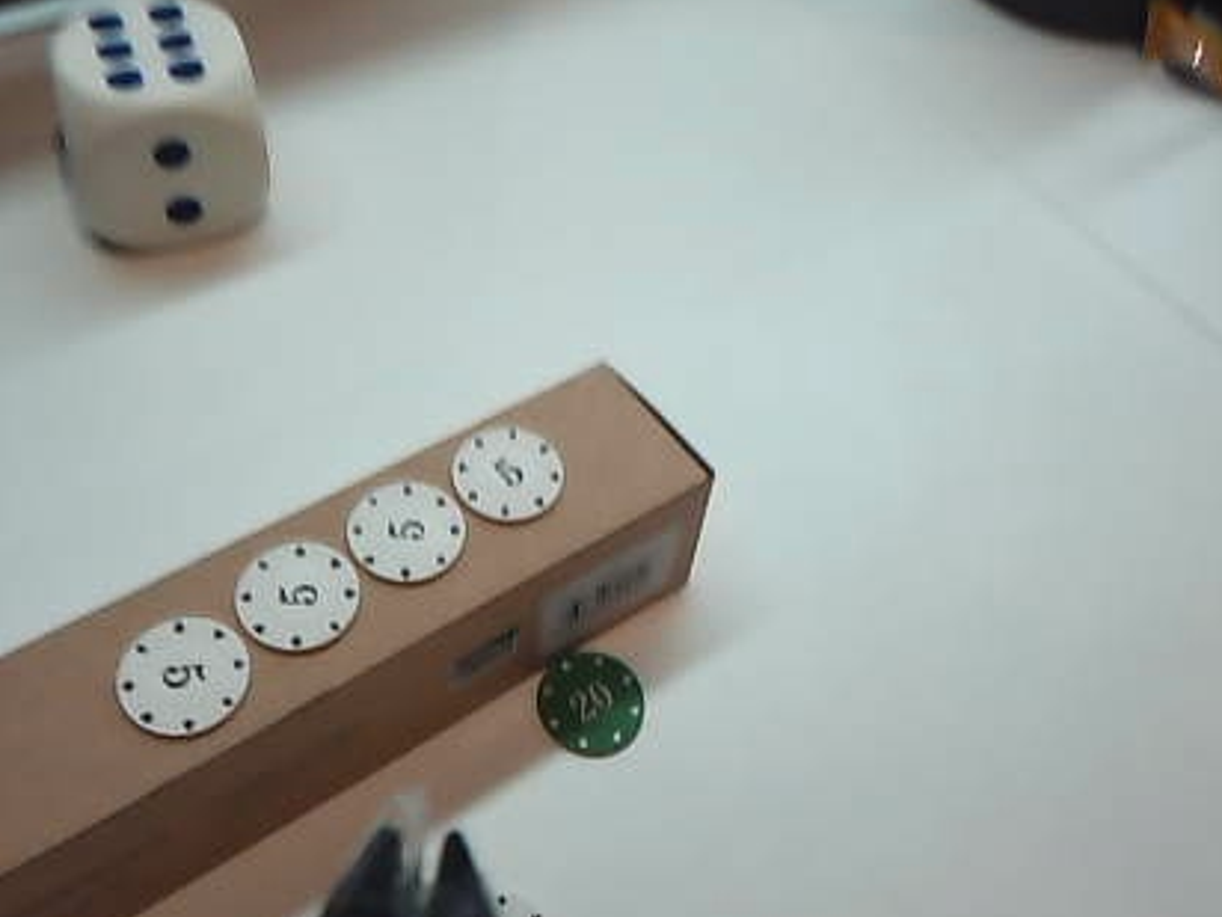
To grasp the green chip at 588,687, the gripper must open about 0.037 metres.
